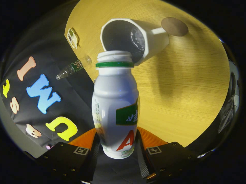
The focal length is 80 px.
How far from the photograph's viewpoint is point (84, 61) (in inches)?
15.74

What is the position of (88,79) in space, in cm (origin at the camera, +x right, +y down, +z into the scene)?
(-33.7, -13.5, 74.8)

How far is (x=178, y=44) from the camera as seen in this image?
0.115 m

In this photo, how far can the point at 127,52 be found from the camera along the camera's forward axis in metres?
0.081

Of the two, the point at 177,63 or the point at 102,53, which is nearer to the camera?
the point at 102,53

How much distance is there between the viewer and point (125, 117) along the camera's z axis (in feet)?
0.264

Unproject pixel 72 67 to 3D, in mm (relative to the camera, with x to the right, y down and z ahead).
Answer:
(-270, -151, 363)

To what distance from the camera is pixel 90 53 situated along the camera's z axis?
365 mm

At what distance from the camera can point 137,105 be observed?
8.8 centimetres

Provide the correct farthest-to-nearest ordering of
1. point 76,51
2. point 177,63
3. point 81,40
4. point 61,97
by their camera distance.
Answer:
1. point 61,97
2. point 76,51
3. point 81,40
4. point 177,63

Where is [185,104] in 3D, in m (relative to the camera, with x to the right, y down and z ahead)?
(0.195, 0.042, 0.200)

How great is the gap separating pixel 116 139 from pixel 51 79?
817 mm

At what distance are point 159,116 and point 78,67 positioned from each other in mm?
491

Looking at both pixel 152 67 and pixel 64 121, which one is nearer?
pixel 152 67

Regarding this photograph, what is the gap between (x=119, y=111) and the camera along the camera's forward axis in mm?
78

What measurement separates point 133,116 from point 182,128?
0.354m

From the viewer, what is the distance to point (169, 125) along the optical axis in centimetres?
31.7

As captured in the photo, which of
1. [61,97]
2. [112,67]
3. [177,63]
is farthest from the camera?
[61,97]

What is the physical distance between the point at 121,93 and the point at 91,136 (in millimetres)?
88

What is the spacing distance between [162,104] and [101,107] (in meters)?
0.250

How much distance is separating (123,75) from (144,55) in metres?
0.047

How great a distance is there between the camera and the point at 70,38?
13.09 inches

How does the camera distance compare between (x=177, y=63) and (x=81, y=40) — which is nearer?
(x=177, y=63)
